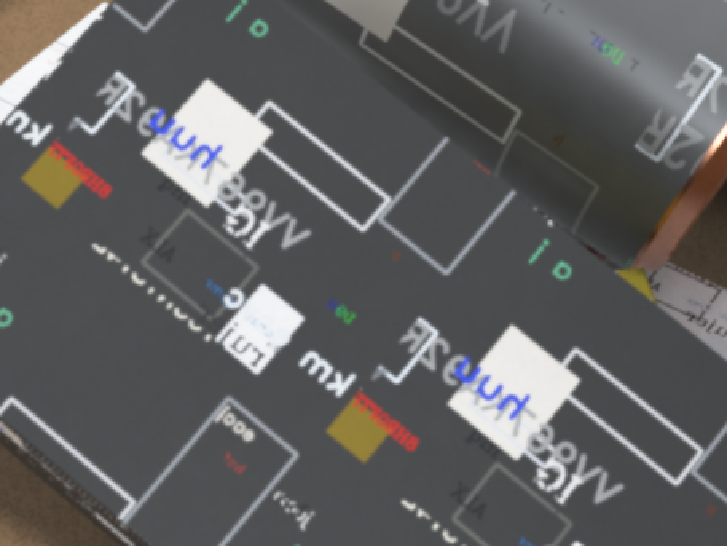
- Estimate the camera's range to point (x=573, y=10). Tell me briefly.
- Estimated at 38.3 cm.
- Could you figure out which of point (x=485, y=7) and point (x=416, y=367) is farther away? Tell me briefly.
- Point (x=485, y=7) is further away.
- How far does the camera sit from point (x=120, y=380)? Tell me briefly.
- The depth is 28.0 cm.
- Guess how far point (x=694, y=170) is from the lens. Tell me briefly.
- It's about 38.2 cm away.
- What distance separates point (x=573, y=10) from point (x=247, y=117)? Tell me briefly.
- They're about 11.3 cm apart.
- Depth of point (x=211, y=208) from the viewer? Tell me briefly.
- Depth: 28.6 cm.
